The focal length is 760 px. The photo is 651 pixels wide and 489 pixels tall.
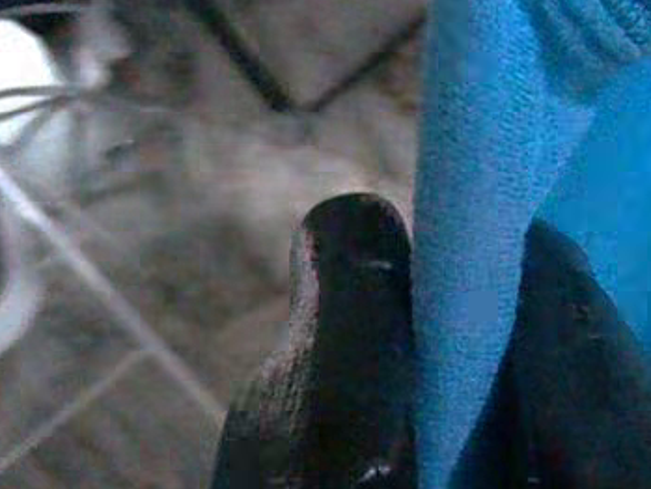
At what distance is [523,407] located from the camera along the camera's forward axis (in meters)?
0.063

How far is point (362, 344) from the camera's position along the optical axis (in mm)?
62

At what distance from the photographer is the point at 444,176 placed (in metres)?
0.064

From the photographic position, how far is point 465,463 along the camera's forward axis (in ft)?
0.216

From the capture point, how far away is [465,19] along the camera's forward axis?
2.41 inches

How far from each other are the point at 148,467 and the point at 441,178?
1.055 metres

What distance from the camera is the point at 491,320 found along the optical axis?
6.5cm

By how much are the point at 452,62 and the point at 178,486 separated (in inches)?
40.15

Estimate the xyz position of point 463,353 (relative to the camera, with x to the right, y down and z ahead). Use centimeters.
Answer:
(1.2, 0.9, 6.5)

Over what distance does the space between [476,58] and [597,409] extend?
0.098 ft

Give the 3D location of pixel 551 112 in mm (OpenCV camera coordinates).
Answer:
(19, -11, 63)

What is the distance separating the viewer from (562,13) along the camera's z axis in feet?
0.197

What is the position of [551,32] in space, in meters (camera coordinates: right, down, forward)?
(0.019, -0.018, 0.061)

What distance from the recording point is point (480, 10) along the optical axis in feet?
0.199

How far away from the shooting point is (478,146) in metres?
0.062
